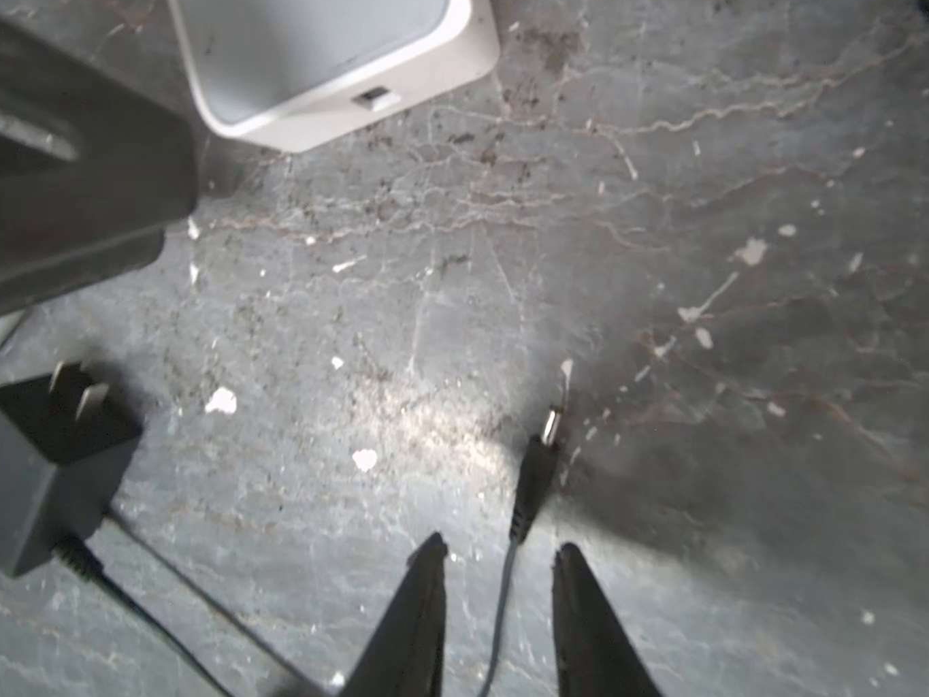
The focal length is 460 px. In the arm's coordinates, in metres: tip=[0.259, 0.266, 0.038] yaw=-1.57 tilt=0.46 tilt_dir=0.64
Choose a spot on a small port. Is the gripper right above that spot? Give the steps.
Small port: at (375, 98)
Going straight down, the gripper lands at: (526, 497)
Gap right in the picture ≈ -0.034 m
Gap up in the picture ≈ 0.093 m
Picture right, in the arm's axes = (cos(yaw), sin(yaw)) = (cos(-1.57), sin(-1.57)) = (0.001, -1.000)
Picture up, in the arm's axes = (-sin(yaw), cos(yaw)) = (1.000, 0.001)
Move = gap right × picture right + gap up × picture up = -0.034 × (0.001, -1.000) + 0.093 × (1.000, 0.001) = (0.093, 0.034) m
New position = tip + move = (0.259, 0.266) + (0.093, 0.034) = (0.352, 0.300) m
Distance to move = √(0.093² + 0.034²) = 0.099 m
Lined up (within 0.02 m)? 0.099 ≥ 0.02, so no
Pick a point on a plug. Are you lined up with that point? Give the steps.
Plug: at (53, 441)
Going straight down, the gripper lands at: (526, 497)
Gap right in the picture ≈ -0.141 m
Gap up in the picture ≈ 0.007 m
Picture right, in the arm's axes = (cos(yaw), sin(yaw)) = (cos(-1.57), sin(-1.57)) = (0.001, -1.000)
Picture up, in the arm's axes = (-sin(yaw), cos(yaw)) = (1.000, 0.001)
Move = gap right × picture right + gap up × picture up = -0.141 × (0.001, -1.000) + 0.007 × (1.000, 0.001) = (0.007, 0.141) m
New position = tip + move = (0.259, 0.266) + (0.007, 0.141) = (0.266, 0.407) m
Distance to move = √(0.007² + 0.141²) = 0.141 m
Lined up (within 0.02 m)? 0.141 ≥ 0.02, so no
